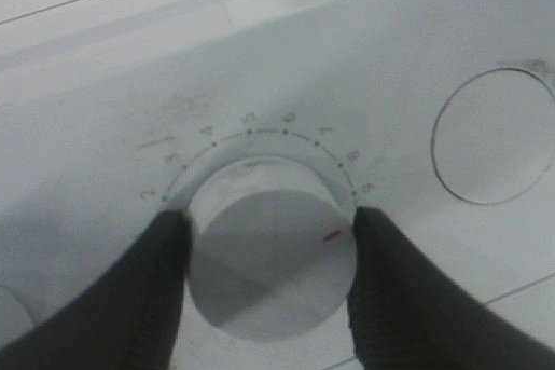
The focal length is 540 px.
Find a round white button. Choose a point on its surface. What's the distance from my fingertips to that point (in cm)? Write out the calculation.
Where the fingertips would meet: at (263, 250), depth ≈ 12.0 cm
Round white button: at (495, 138), depth ≈ 13.5 cm
Ahead = object depth - fingertip depth = 13.5 - 12.0 = 1.5 cm
Right of the fingertips ≈ 5.8 cm
Down from the fingertips ≈ -2.4 cm
Total distance = sqrt(ahead^2 + right^2 + down^2) = sqrt(1.5^2 + 5.8^2 + (-2.4)^2) = 6.5 cm
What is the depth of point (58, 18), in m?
0.812
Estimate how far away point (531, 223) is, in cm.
14.4
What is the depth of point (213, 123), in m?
0.120
